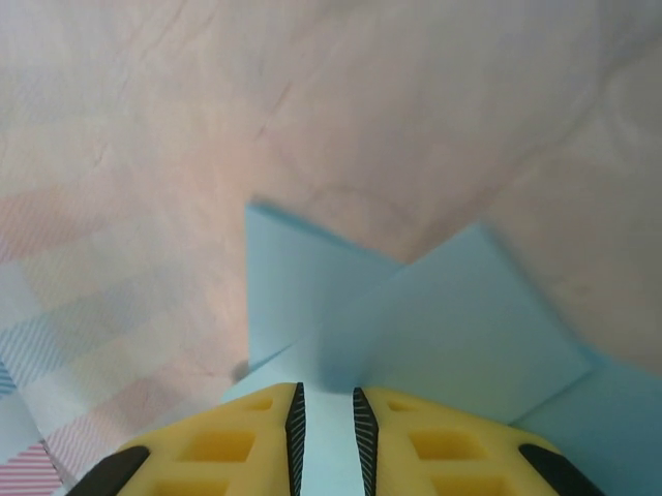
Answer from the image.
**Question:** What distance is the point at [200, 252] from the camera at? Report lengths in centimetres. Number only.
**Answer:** 11

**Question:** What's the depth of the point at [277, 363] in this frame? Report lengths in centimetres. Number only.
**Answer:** 11

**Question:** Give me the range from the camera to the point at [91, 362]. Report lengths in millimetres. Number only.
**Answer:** 236

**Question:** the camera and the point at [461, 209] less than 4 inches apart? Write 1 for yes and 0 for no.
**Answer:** 1

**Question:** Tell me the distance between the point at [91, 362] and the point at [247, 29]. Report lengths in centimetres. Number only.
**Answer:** 23

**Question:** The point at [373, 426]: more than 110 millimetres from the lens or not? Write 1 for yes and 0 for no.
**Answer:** 0

